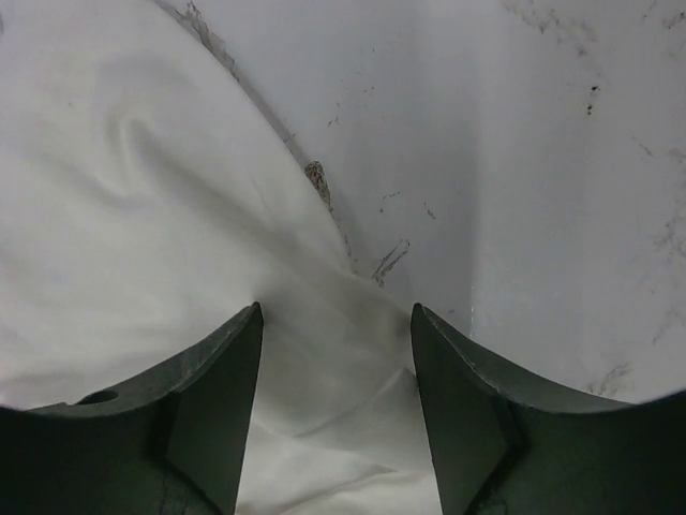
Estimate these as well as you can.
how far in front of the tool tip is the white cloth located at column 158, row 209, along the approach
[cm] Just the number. 3.8
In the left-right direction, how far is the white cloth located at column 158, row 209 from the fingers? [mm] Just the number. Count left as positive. 68
